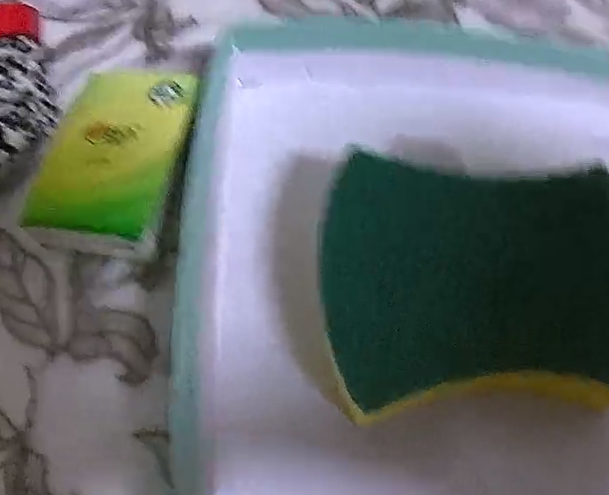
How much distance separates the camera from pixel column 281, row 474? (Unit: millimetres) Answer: In camera coordinates, pixel column 281, row 474 has a depth of 144 mm.
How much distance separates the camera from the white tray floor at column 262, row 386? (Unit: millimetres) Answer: In camera coordinates, the white tray floor at column 262, row 386 has a depth of 155 mm.
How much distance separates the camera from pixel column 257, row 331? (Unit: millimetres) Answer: In camera coordinates, pixel column 257, row 331 has a depth of 162 mm.
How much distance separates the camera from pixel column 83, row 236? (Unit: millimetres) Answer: In camera coordinates, pixel column 83, row 236 has a depth of 164 mm.
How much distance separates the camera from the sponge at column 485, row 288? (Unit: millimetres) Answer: In camera coordinates, the sponge at column 485, row 288 has a depth of 136 mm.
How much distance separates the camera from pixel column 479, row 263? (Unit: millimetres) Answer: In camera coordinates, pixel column 479, row 263 has a depth of 139 mm.
